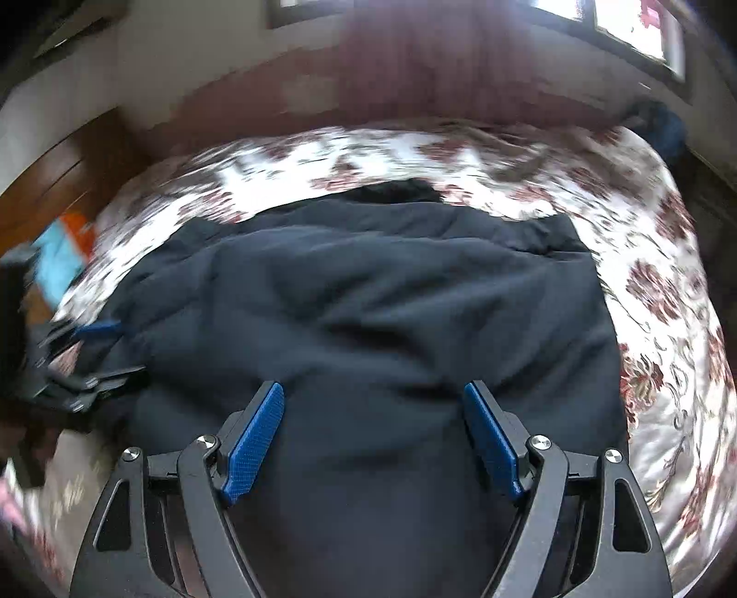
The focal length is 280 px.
What's the camera's distance to the spot at column 257, row 209? Use a full sentence. From the viewpoint of this photo, the spot at column 257, row 209 is 46.1 centimeters away.
What's the camera's distance to the spot at column 320, row 166? Use a full sentence. From the viewpoint of this photo, the spot at column 320, row 166 is 55.4 centimeters away.
What's the camera's distance to the spot at column 392, row 142? Use a full sentence. From the viewpoint of this photo, the spot at column 392, row 142 is 59.7 centimeters away.
What's the camera's distance to the spot at column 480, row 100? Use a full sentence. From the viewpoint of this photo, the spot at column 480, row 100 is 64.0 centimeters away.
What's the camera's distance to the spot at column 236, row 106? Use a full sentence. From the viewpoint of this photo, the spot at column 236, row 106 is 79.1 centimeters away.
